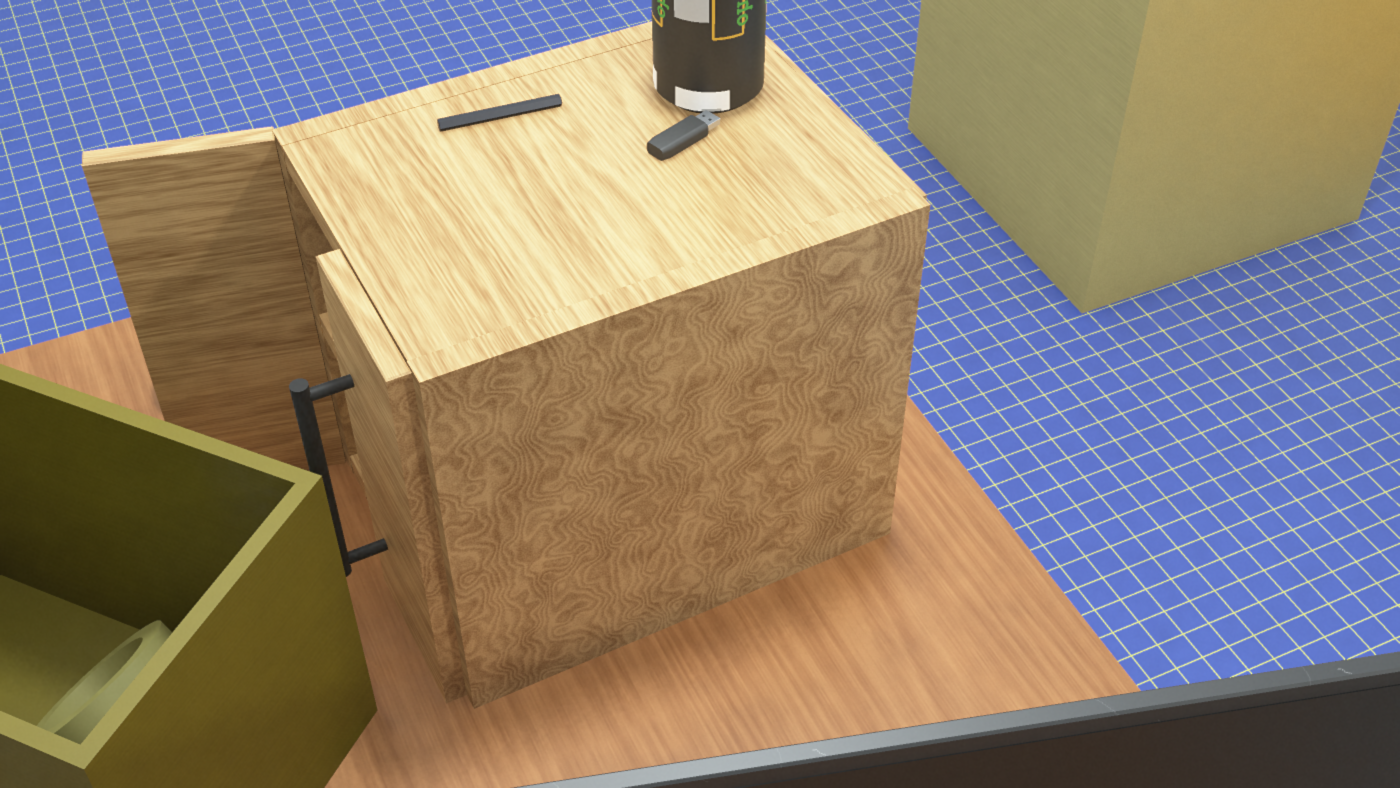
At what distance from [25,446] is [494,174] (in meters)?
0.325

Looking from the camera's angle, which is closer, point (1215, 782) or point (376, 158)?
point (1215, 782)

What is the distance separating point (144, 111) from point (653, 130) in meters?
2.246

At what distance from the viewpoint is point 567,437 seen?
93.3 centimetres

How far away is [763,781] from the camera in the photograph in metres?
0.556

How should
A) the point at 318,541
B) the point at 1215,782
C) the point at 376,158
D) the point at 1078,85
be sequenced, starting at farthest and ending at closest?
1. the point at 1078,85
2. the point at 376,158
3. the point at 318,541
4. the point at 1215,782

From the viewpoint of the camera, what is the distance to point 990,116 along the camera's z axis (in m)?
2.682

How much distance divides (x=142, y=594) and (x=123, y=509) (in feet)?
0.288

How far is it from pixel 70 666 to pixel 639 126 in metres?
0.505

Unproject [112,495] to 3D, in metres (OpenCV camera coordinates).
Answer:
(-0.349, 0.060, 0.990)

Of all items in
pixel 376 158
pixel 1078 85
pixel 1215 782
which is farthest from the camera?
pixel 1078 85

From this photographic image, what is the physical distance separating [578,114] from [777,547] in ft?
1.022

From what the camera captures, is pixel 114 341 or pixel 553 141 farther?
pixel 114 341

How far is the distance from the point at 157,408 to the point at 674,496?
456mm

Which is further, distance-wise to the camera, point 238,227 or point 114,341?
point 114,341

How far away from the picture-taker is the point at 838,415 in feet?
3.417

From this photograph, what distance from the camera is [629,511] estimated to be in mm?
1002

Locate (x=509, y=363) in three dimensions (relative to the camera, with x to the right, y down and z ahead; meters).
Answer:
(-0.100, -0.016, 0.874)

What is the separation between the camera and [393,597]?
1.113m

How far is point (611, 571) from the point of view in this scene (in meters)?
1.032

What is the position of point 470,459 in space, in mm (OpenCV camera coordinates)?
(-125, 36, 906)

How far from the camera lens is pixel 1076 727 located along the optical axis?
0.567 metres

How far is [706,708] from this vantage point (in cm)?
105.6
